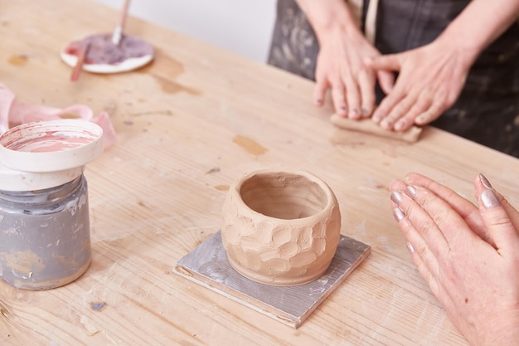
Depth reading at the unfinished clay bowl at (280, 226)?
Measured from the camera, the unfinished clay bowl at (280, 226) is 87.6 centimeters away.
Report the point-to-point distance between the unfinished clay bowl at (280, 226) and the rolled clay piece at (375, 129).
distance from the unfinished clay bowl at (280, 226) to the rolled clay piece at (375, 129) is roughly 31.5 centimeters
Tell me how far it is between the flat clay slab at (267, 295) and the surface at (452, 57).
The flat clay slab at (267, 295) and the surface at (452, 57) are 46.5 centimeters apart.
